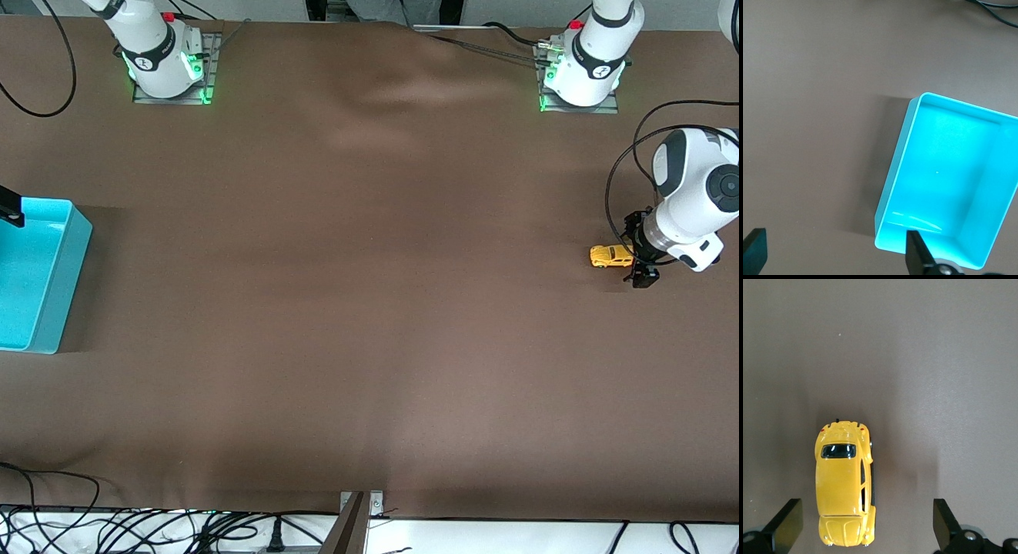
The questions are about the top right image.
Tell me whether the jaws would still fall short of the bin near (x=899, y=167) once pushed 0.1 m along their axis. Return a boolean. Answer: True
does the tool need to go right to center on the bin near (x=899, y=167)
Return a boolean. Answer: True
